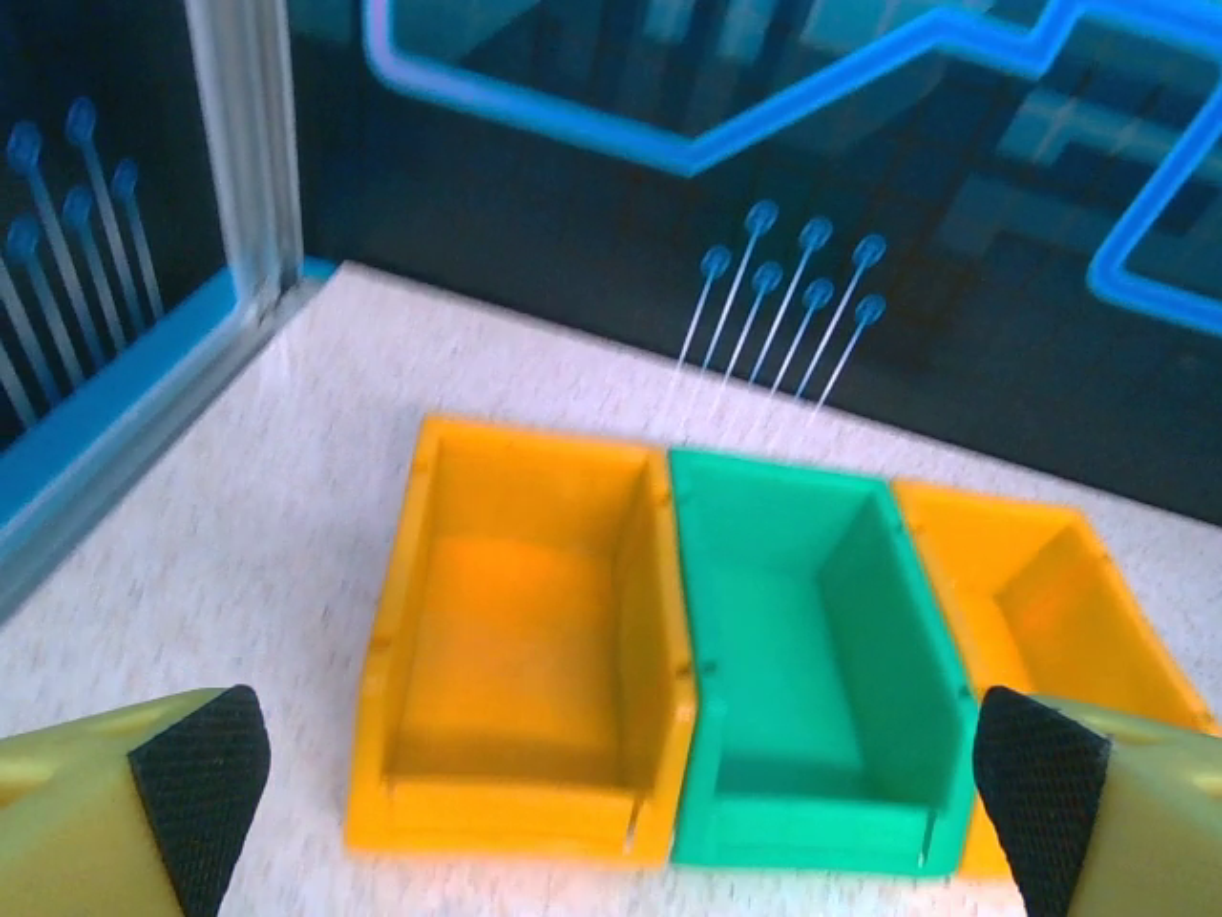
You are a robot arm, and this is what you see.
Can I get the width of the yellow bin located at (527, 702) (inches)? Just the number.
4.7
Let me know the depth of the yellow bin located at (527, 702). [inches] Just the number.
13.6
